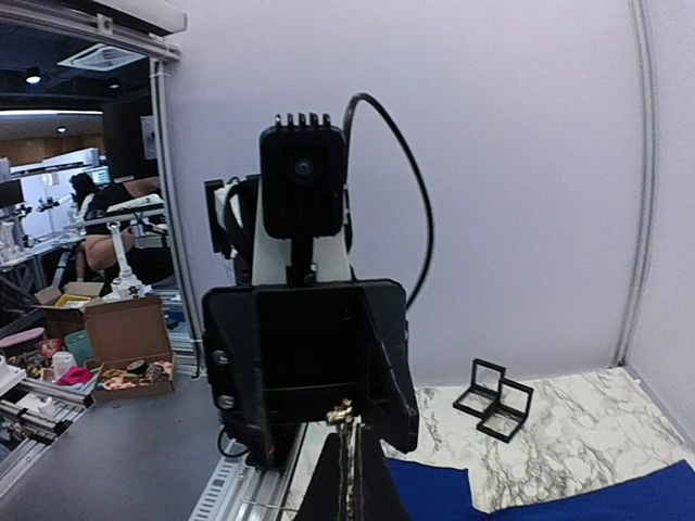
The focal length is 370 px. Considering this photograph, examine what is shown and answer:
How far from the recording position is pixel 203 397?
0.727 metres

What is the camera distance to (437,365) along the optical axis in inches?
30.72

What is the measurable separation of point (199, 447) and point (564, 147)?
88.7 centimetres

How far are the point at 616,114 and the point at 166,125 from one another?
940mm

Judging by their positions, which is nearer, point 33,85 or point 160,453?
point 160,453

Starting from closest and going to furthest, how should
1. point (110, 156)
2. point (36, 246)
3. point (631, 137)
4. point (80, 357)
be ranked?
1. point (631, 137)
2. point (110, 156)
3. point (80, 357)
4. point (36, 246)

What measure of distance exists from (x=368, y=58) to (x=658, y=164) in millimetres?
642

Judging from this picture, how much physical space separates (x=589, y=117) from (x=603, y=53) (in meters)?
0.148

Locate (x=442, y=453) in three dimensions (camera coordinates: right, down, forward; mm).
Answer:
(171, 320, 543)

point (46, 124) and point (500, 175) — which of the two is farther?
point (46, 124)

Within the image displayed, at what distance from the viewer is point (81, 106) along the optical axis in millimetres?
3991

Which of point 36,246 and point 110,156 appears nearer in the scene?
point 110,156

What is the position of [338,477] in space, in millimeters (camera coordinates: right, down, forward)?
(0, 46, 70)

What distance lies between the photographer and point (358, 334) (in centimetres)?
17.3

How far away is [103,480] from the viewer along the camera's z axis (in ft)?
1.564

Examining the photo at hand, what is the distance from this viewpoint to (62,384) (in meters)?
1.099

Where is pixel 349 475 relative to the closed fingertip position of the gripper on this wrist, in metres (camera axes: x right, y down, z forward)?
(0.001, -0.005, -0.022)

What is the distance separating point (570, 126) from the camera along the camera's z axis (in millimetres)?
605

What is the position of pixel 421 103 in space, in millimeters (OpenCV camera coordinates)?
(153, -285, 638)

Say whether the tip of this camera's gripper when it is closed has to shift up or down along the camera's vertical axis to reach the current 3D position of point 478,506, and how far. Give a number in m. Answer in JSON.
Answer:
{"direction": "down", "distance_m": 0.300}

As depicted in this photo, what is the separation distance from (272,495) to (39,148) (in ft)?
16.939

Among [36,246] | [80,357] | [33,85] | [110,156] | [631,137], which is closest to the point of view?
[631,137]

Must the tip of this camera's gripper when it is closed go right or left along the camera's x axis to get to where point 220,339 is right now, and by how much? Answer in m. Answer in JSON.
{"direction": "left", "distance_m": 0.047}

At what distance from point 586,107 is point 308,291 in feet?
2.389

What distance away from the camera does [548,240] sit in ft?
2.220

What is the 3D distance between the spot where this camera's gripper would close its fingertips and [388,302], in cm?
7.8

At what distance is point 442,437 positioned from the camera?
0.579 m
